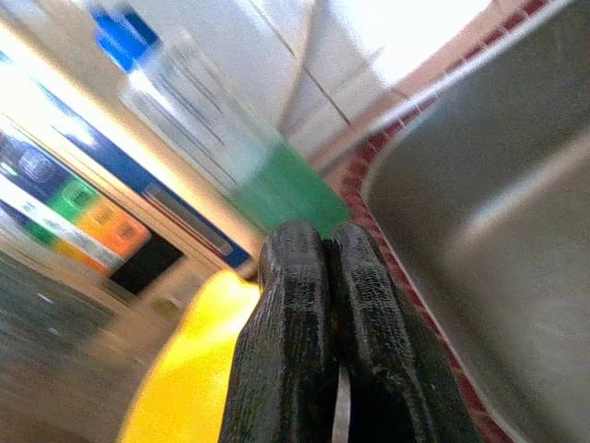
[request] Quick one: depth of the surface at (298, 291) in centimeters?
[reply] Maybe 6.8 centimeters.
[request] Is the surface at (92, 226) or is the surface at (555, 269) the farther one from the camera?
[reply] The surface at (555, 269) lies farther out.
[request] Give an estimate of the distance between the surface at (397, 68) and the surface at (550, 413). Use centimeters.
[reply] About 33.6 centimeters, straight-line.
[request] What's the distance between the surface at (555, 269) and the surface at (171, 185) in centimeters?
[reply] roughly 31.9 centimeters
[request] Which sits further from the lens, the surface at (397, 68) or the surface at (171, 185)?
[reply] The surface at (397, 68) is deeper.
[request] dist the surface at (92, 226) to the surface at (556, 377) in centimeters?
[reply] About 34.5 centimeters, straight-line.
